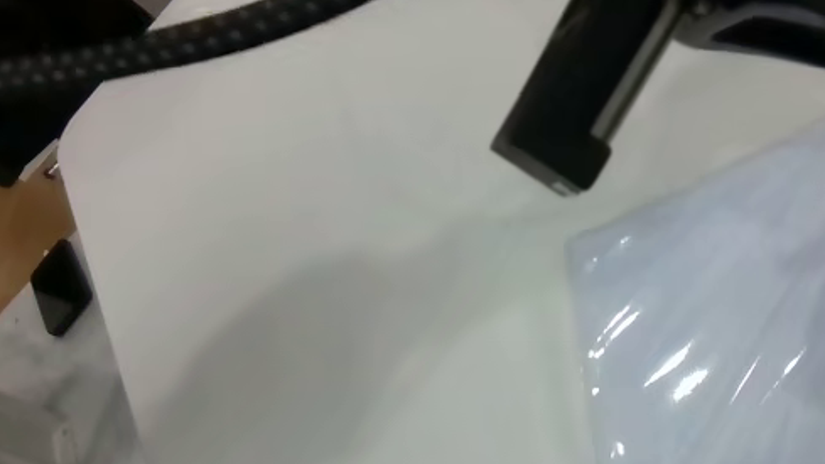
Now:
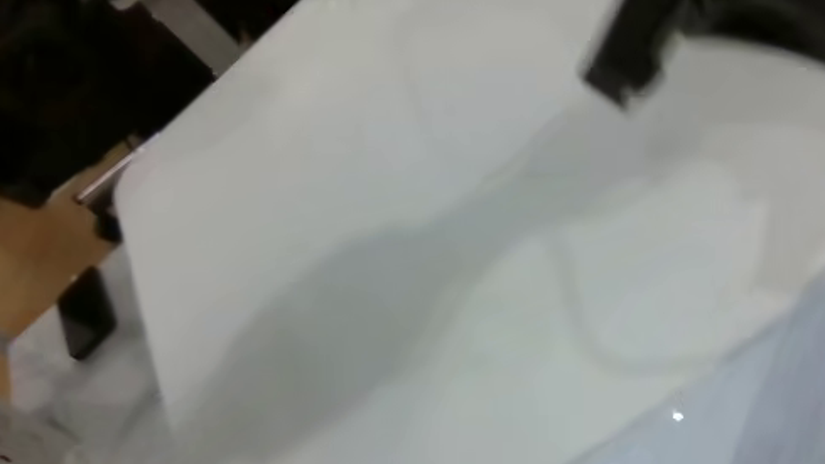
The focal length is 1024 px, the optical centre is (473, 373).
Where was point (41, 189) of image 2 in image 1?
[9, 167]
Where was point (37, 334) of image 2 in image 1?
[15, 314]
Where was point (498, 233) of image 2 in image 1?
[450, 155]
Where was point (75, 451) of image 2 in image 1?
[62, 429]
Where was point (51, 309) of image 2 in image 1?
[26, 287]
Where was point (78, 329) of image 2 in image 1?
[53, 304]
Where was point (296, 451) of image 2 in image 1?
[258, 406]
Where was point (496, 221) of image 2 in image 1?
[448, 143]
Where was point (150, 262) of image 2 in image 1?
[99, 223]
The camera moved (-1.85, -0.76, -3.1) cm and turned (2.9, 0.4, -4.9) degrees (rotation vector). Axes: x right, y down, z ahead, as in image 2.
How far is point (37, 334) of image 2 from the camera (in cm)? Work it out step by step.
Match in image 1: (15, 314)
Lens distortion: small
Corrected for the turn = (15, 314) rotated by (-2.9, -0.4, 4.9) degrees = (12, 327)
Disparity in x = 12 - 37 = -25 px
Pixels from centre = 12 - 473 = -461 px
Depth = (focal length · move right - pixels from centre · move ahead) / disparity = (1024 · (-1.85) - (-461) · (-3.1)) / (-25) = (-1894.4 - 1429.1) / (-25) = -3323.5 / (-25) = 132.9 cm
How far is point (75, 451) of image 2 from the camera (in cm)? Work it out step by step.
Match in image 1: (62, 429)
Lens distortion: small
Corrected for the turn = (62, 429) rotated by (-2.9, -0.4, 4.9) degrees = (47, 445)
Disparity in x = 47 - 75 = -28 px
Pixels from centre = 47 - 473 = -426 px
Depth = (focal length · move right - pixels from centre · move ahead) / disparity = (1024 · (-1.85) - (-426) · (-3.1)) / (-28) = (-1894.4 - 1320.6) / (-28) = -3215 / (-28) = 114.8 cm
